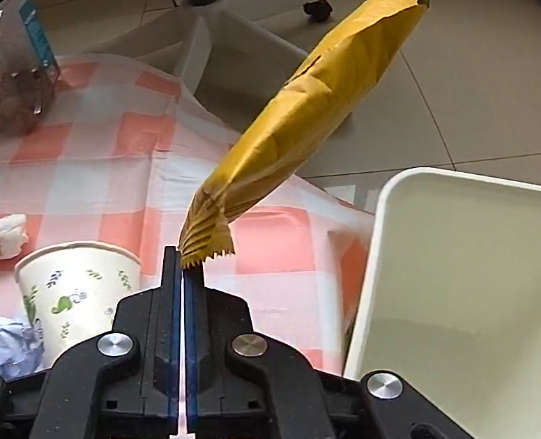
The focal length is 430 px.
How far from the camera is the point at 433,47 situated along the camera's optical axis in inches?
33.39

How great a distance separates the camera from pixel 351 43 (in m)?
0.082

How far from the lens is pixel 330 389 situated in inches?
3.21

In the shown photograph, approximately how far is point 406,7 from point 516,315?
0.440 m

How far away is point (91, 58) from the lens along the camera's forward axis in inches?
18.28

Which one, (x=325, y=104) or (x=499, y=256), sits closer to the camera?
(x=325, y=104)

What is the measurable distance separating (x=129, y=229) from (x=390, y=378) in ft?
0.906

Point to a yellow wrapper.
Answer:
(318, 104)

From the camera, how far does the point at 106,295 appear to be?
0.794 feet

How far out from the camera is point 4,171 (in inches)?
13.95

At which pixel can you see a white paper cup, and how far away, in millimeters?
(81, 293), 234 millimeters

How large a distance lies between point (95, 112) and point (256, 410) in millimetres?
388

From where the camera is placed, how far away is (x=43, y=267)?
0.240m

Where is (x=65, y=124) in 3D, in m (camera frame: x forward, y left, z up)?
(0.388, 0.205, 0.093)

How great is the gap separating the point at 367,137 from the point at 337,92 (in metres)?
0.658

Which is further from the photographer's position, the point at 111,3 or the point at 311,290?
the point at 111,3

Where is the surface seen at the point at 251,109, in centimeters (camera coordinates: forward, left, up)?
(76.0, 3.2, 19.7)

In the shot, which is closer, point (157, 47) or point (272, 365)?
point (272, 365)

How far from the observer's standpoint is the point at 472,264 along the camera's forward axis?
1.287 ft
